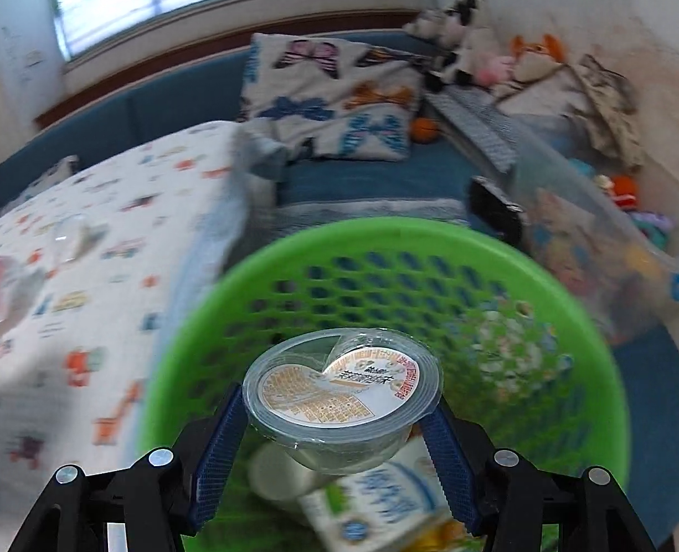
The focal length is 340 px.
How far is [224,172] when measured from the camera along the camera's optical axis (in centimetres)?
35.7

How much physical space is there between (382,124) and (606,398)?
0.967 meters

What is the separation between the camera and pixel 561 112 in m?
0.571

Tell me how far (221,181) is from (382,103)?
2.687 feet

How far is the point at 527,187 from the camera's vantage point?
1.888 feet

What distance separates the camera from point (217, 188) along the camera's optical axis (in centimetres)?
32.7

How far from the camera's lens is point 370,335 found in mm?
133

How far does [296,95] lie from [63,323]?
3.177 ft

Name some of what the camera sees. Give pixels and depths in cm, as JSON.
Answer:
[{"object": "green basket", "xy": [601, 367], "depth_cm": 14.6}, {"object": "sealed cup", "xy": [342, 397], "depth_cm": 10.5}]

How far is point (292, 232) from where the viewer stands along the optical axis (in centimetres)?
75.5

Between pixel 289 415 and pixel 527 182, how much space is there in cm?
64.6

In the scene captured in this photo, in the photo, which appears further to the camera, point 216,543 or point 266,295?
point 266,295

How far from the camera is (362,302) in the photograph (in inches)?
10.71

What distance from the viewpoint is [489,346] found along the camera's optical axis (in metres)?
0.246

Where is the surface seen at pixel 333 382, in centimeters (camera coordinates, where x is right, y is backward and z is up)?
(-0.2, -11.2, -3.6)

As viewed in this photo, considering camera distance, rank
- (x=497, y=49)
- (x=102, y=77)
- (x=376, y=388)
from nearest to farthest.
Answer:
(x=376, y=388) < (x=497, y=49) < (x=102, y=77)

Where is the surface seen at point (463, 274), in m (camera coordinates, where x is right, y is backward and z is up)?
(0.087, -0.231, 0.002)

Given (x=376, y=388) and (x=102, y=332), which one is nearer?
(x=376, y=388)
